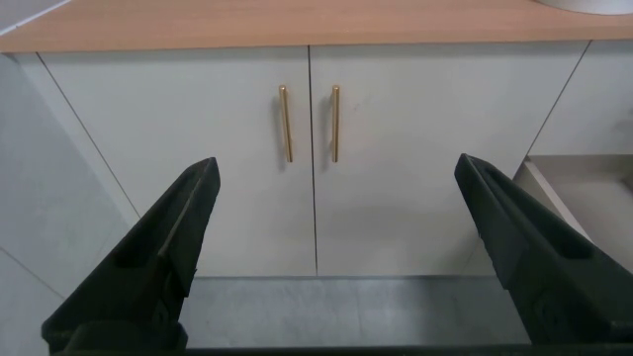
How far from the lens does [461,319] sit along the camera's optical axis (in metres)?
0.922

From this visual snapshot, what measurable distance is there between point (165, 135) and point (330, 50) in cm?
31.8

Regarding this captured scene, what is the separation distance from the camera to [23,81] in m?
0.466

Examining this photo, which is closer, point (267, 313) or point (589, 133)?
point (589, 133)

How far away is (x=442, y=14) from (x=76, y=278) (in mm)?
763

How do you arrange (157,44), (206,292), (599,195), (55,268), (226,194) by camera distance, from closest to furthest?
(157,44) → (55,268) → (226,194) → (599,195) → (206,292)

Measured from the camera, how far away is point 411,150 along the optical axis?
0.593 meters

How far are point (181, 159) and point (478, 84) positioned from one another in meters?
0.525

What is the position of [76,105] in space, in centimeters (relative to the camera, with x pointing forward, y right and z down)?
(50.7, -38.2, -12.4)

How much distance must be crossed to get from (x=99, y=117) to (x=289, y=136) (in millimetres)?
316

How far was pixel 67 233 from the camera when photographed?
54.4 cm

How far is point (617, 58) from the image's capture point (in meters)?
0.472

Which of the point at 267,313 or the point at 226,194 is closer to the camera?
the point at 226,194

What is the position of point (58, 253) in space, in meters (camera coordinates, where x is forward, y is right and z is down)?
(0.524, -0.424, 0.117)

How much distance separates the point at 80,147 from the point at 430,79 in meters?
0.609

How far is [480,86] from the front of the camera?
0.501 metres

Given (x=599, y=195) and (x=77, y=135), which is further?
(x=599, y=195)

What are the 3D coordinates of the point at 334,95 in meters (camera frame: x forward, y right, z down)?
(0.485, 0.030, -0.132)

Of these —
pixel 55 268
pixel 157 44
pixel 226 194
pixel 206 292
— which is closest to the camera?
pixel 157 44

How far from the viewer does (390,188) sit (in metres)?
0.664

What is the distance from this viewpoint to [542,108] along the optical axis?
53.2 centimetres

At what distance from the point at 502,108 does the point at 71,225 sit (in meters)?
0.767

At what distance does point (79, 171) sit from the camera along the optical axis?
573mm
